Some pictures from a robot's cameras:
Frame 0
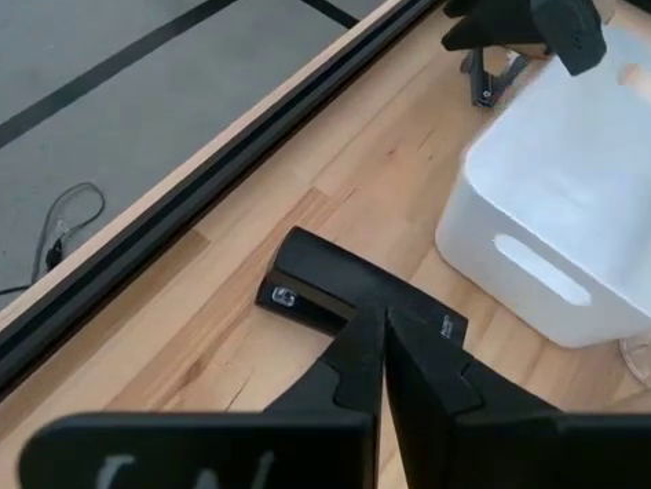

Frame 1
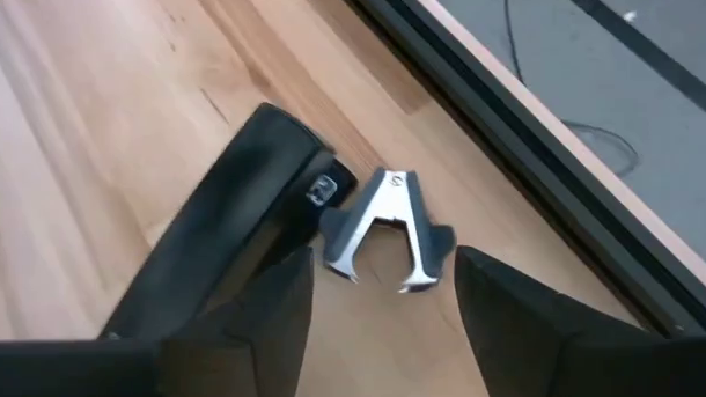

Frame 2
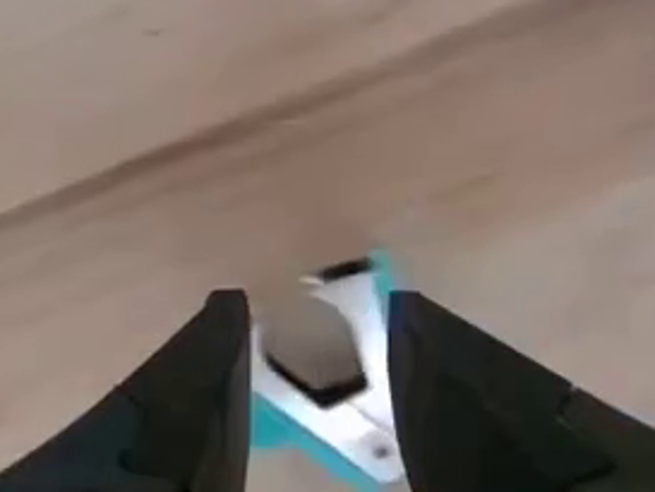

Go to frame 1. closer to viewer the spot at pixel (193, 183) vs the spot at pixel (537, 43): spot at pixel (193, 183)
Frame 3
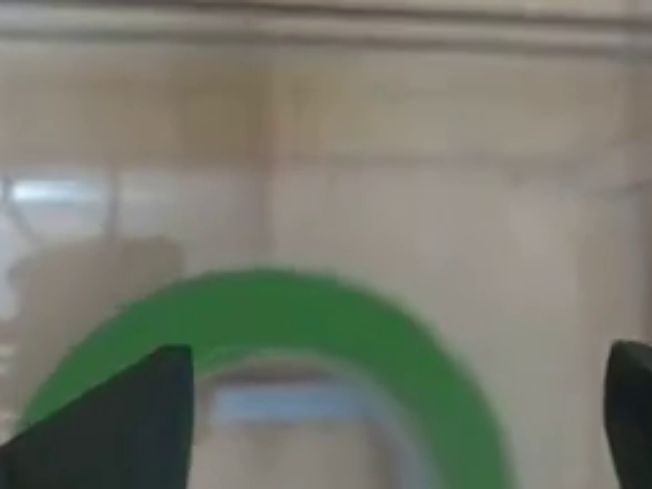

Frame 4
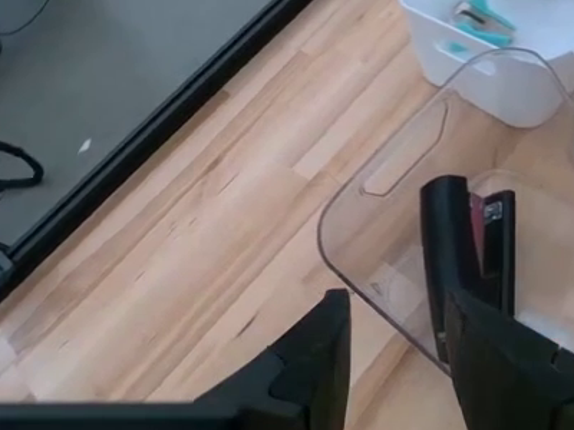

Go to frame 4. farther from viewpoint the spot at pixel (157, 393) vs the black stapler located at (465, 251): spot at pixel (157, 393)
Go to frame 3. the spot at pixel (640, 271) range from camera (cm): 24.5
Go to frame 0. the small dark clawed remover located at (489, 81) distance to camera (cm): 38.1
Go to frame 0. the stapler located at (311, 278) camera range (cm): 22.6
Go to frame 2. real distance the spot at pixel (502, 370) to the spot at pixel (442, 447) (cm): 1.1
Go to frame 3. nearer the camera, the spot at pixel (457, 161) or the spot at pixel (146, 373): spot at pixel (146, 373)
